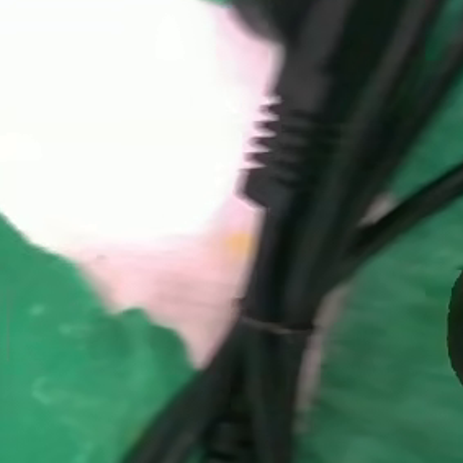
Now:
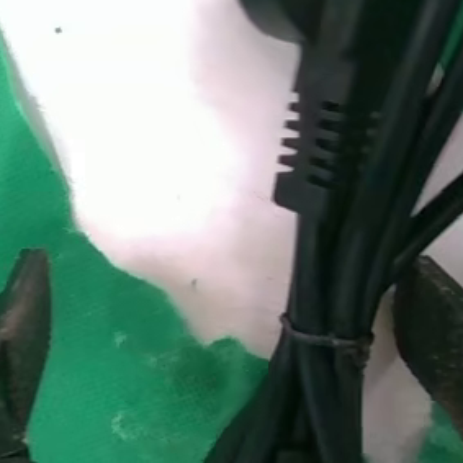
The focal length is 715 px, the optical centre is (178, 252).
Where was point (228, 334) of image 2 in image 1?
[134, 305]
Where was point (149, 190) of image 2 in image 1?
[58, 172]
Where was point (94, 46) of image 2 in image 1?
[2, 39]
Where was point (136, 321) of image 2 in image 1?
[50, 294]
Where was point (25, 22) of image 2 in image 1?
out of view
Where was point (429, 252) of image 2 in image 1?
hidden
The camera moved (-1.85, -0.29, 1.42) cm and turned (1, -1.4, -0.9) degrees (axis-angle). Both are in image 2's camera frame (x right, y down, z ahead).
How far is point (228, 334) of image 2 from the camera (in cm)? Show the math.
Match in image 1: (134, 305)
Lens distortion: small
With the camera's turn undone = (134, 305) rotated by (-1, 1.4, 0.9) degrees = (151, 317)
Parallax in x = 151 − 228 = -77 px
Pixels from centre = 151 − 178 = -27 px
Depth = (focal length × move right − pixels from centre × move ahead) / parallax = (715 × (-1.85) − (-27) × 1.42) / (-77) = (-1322.75 − (-38.34)) / (-77) = -1284.41 / (-77) = 16.7 cm
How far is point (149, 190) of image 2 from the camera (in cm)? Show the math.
Match in image 1: (58, 172)
Lens distortion: small
With the camera's turn undone = (58, 172) rotated by (-1, 1.4, 0.9) degrees = (77, 183)
Parallax in x = 77 − 149 = -72 px
Pixels from centre = 77 − 178 = -101 px
Depth = (focal length × move right − pixels from centre × move ahead) / parallax = (715 × (-1.85) − (-101) × 1.42) / (-72) = (-1322.75 − (-143.42)) / (-72) = -1179.33 / (-72) = 16.4 cm
